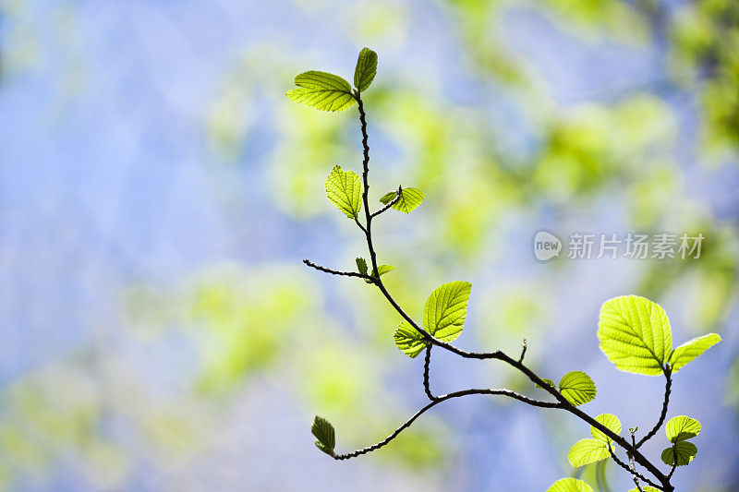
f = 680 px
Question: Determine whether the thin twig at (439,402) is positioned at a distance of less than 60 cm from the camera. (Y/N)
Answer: Y

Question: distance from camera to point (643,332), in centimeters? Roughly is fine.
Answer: The camera sees point (643,332) at a depth of 31 cm.

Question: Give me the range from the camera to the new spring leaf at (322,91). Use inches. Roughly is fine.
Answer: In camera coordinates, the new spring leaf at (322,91) has a depth of 13 in.

